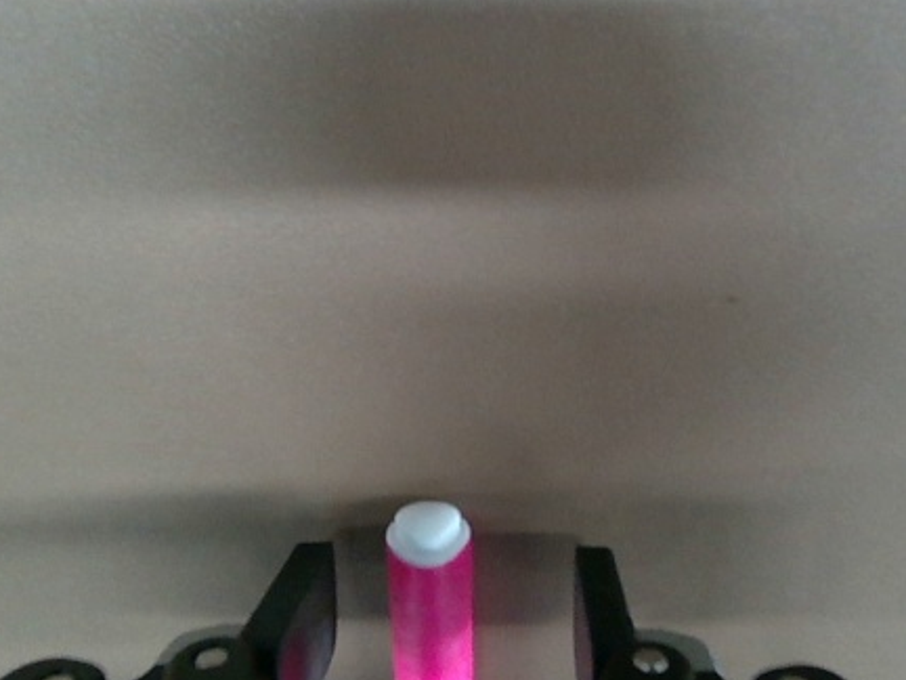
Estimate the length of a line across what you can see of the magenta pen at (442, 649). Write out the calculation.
Real size ~ 1.5 cm
Edges: (392, 650), (474, 649)
Size in pixels = sqrt((474 - 392)**2 + (650 - 649)**2) = 82 px
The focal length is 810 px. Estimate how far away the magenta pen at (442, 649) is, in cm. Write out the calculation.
Depth = focal length * real size / size in pixels = 810 * 1.5 / 82 = 14.8 cm
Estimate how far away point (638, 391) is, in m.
0.146
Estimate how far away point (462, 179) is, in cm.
13.3
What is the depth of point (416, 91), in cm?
12.8
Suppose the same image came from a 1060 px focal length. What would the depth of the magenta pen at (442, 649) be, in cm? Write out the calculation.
Depth = focal length * real size / size in pixels = 1060 * 1.5 / 82 = 19.4 cm
